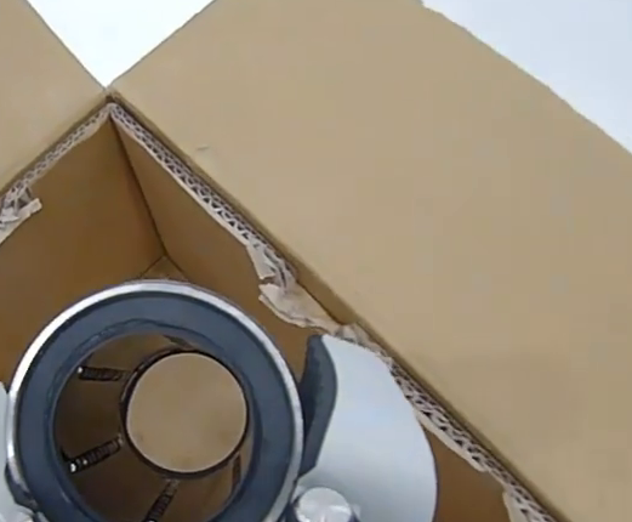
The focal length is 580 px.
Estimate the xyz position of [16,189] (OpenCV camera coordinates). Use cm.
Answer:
(-13.6, -3.5, 25.2)

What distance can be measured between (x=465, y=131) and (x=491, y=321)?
78 mm

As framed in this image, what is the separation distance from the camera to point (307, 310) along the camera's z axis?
246mm

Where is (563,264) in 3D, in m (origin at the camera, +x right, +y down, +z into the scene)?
(0.089, 0.002, 0.239)

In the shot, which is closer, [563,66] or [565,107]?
[565,107]

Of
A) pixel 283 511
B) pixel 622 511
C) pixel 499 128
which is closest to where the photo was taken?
pixel 283 511

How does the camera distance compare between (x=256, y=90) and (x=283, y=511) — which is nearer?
(x=283, y=511)

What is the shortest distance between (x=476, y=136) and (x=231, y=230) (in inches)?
4.07

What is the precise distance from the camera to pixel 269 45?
0.276m

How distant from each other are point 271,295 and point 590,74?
44.25 inches

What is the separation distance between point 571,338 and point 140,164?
0.206 m

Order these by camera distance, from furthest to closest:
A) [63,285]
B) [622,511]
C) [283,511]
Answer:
[63,285], [622,511], [283,511]

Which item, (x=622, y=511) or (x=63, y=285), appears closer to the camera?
(x=622, y=511)

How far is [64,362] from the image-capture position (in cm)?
9.0

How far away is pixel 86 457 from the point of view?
93 millimetres

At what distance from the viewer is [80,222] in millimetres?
301

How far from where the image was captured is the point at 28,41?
26.2 centimetres

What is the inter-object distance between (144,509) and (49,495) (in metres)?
0.017

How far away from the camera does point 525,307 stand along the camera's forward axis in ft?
0.760

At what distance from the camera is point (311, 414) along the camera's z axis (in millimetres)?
101

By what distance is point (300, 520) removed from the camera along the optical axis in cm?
8.2

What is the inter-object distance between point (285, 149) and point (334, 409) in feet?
0.566

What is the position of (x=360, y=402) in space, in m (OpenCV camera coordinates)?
(0.007, 0.024, 0.100)
